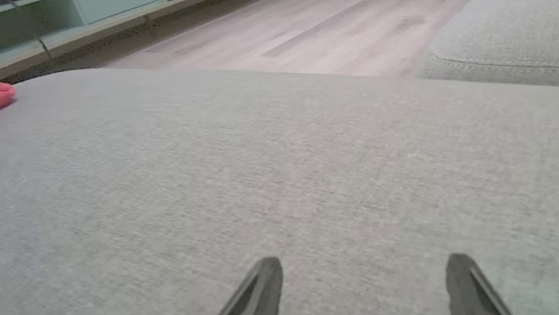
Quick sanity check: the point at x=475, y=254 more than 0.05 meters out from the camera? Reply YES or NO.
YES.
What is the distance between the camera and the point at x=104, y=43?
About 245.9 centimeters.
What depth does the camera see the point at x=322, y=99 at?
Roughly 25.0 centimeters from the viewpoint.
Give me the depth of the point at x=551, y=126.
Estimated at 16.8 centimeters.
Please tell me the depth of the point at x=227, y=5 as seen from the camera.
294.5 centimeters from the camera.
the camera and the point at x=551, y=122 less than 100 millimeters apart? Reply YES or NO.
NO.
